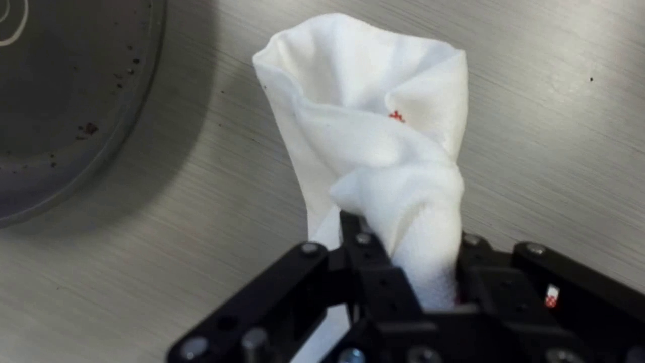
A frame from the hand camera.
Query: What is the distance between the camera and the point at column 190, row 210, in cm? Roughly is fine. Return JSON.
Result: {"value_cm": 28}
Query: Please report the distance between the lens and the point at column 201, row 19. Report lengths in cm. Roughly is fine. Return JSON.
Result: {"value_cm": 25}
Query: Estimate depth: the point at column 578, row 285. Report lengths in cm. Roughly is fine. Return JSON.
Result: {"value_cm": 10}
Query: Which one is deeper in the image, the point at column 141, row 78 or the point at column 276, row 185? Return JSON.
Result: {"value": "point at column 276, row 185"}
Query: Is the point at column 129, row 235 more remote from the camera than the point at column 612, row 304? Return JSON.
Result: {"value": true}
